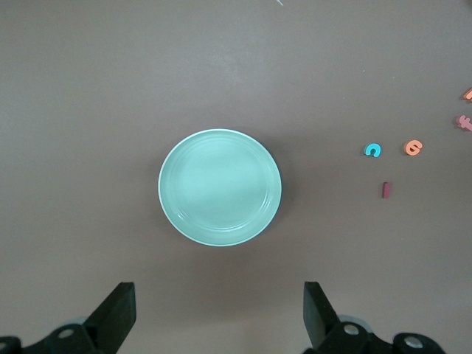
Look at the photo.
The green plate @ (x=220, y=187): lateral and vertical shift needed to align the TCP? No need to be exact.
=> Left by 2cm and up by 2cm.
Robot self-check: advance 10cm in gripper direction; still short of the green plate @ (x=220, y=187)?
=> Yes.
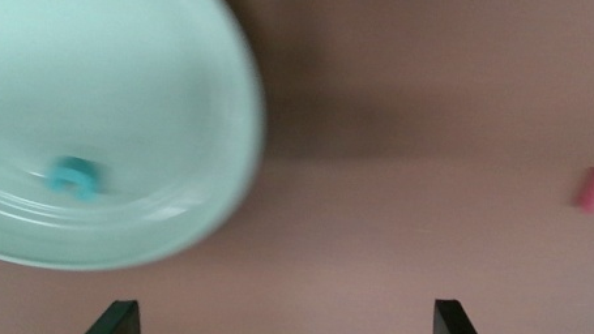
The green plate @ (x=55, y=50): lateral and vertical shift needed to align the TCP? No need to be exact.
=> Left by 11cm and up by 9cm.
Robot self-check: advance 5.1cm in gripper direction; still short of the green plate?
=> Yes.
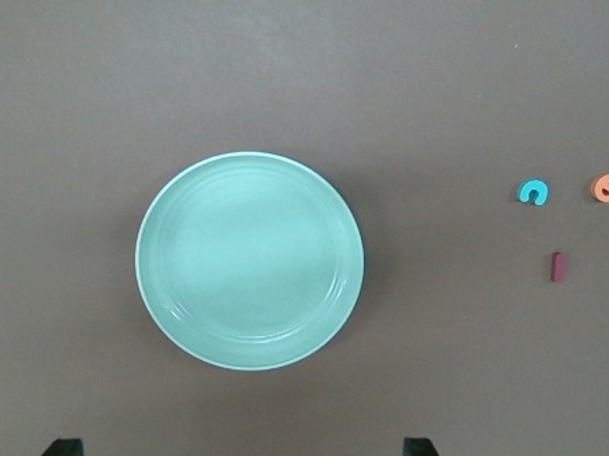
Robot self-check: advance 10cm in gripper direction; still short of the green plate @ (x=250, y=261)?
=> Yes.
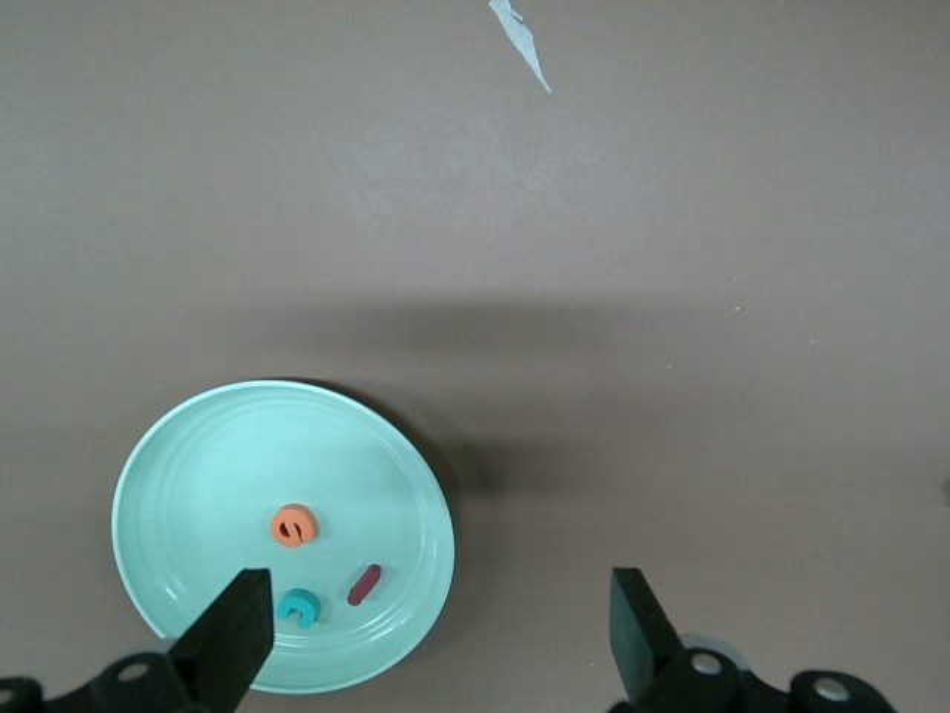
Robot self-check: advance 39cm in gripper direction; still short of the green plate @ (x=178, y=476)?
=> No.
